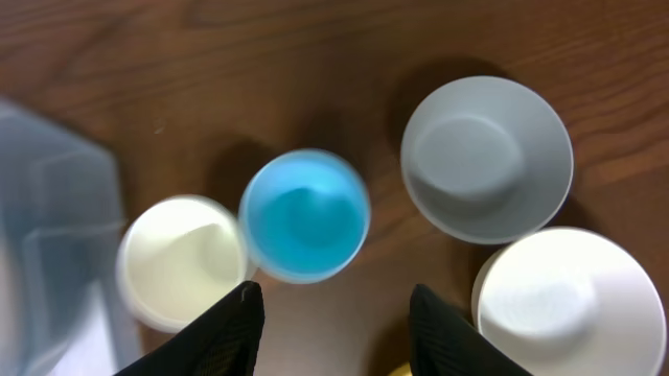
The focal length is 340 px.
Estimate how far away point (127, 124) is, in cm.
30.4
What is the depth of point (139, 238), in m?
0.213
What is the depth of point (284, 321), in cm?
27.5
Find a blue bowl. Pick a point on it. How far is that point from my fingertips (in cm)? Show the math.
Where the fingertips would meet: at (330, 311), depth ≈ 9.5 cm
Blue bowl: at (305, 212), depth ≈ 28.1 cm
Forward = object depth - fingertip depth = 28.1 - 9.5 = 18.6 cm
Right of the fingertips ≈ -2.1 cm
Down from the fingertips ≈ -1.3 cm
Straight-line distance = √(forward² + right² + down²) = √(18.6² + (-2.1)² + (-1.3)²) = 18.8 cm
